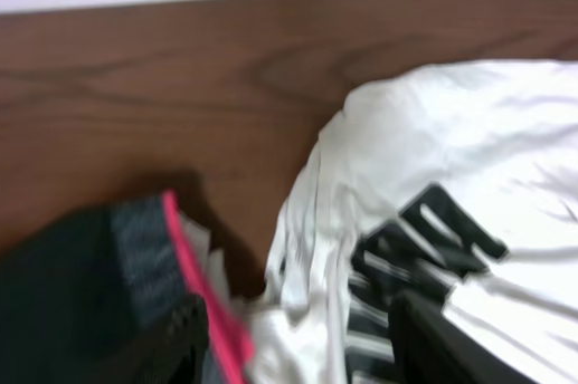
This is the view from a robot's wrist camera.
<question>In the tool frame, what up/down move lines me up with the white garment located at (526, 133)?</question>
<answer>down 3 cm</answer>
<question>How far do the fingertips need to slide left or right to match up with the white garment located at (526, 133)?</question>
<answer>right 21 cm</answer>
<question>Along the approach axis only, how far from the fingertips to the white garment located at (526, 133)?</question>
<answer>approx. 25 cm</answer>
